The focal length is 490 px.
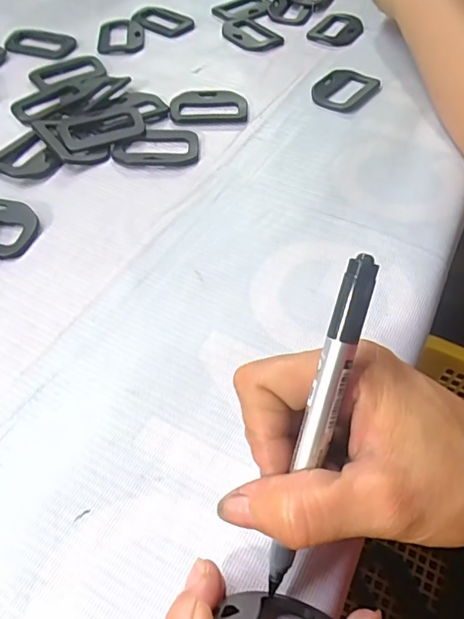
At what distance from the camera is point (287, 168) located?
34.3cm

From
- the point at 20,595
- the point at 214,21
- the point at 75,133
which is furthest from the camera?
the point at 214,21

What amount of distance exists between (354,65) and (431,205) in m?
0.18

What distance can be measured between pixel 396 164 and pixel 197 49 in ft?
0.74

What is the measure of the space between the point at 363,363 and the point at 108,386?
12.9 centimetres

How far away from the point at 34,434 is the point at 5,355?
0.162 feet

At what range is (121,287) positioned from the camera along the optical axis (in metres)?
0.28

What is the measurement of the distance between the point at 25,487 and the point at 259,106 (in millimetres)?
323

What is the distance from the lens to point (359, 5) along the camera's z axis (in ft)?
1.65

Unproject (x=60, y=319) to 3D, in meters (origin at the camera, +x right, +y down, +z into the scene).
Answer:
(-0.092, 0.005, 0.262)

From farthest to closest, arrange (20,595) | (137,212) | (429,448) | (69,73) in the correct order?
(69,73)
(137,212)
(20,595)
(429,448)

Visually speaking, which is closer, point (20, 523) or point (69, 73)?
point (20, 523)

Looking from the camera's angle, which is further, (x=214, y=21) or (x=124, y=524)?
(x=214, y=21)

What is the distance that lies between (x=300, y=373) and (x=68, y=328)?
0.475 feet

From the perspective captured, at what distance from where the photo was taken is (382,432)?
15.8 cm

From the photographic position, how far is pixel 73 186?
0.33m

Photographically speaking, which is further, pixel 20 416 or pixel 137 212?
pixel 137 212

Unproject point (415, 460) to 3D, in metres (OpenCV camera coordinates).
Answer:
(0.058, 0.047, 0.152)

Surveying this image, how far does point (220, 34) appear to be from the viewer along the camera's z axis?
0.47m

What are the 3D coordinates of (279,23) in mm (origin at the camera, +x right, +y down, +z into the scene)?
(47, -280, 478)

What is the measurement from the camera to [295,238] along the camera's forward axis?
301 mm

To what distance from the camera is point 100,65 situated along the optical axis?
1.374ft

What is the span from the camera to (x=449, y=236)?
0.31 metres
